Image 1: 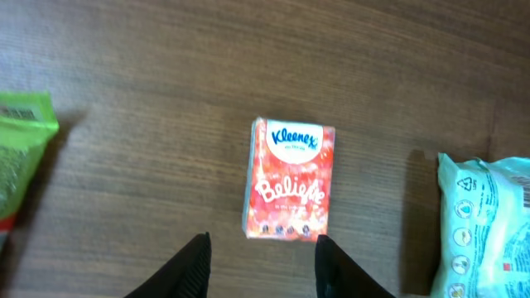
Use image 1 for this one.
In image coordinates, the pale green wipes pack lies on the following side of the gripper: right.
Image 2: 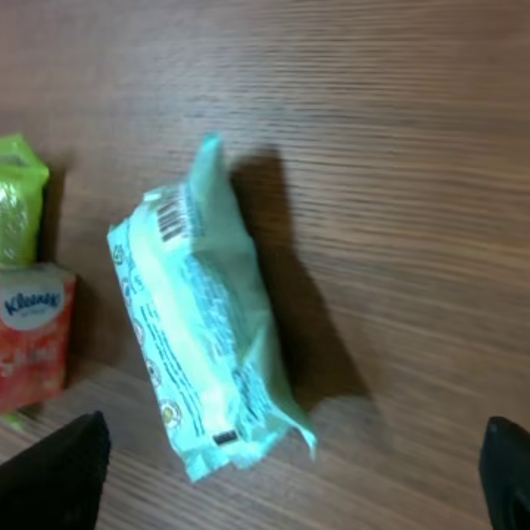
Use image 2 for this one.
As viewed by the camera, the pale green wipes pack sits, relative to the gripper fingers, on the left.
